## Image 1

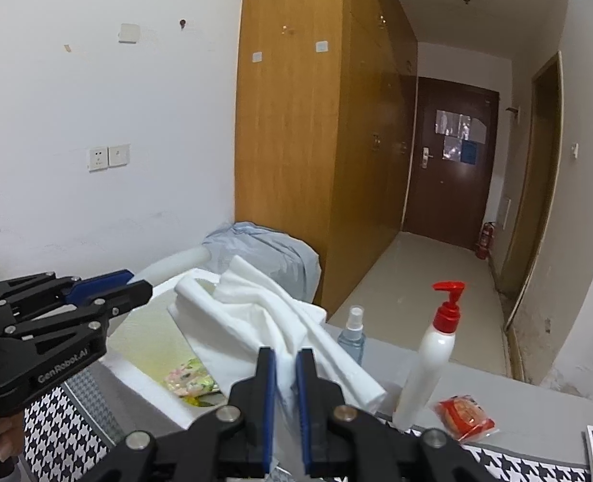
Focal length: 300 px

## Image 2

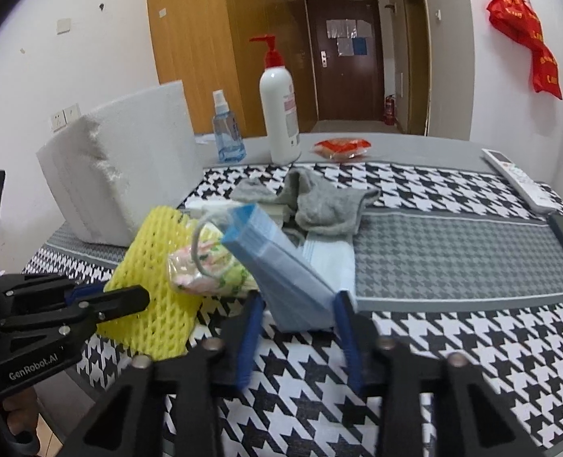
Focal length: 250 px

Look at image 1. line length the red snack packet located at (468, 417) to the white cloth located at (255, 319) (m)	0.33
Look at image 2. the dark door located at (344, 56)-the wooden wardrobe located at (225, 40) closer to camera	wooden wardrobe
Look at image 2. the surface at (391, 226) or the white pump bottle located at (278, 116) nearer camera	surface at (391, 226)
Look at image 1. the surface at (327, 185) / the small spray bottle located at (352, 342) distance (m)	1.06
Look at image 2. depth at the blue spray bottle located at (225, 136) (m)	0.37
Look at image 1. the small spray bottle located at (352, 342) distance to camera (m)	0.33
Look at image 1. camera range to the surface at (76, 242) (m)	0.84
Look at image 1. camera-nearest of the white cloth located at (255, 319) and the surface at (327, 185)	white cloth located at (255, 319)
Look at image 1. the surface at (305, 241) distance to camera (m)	1.46
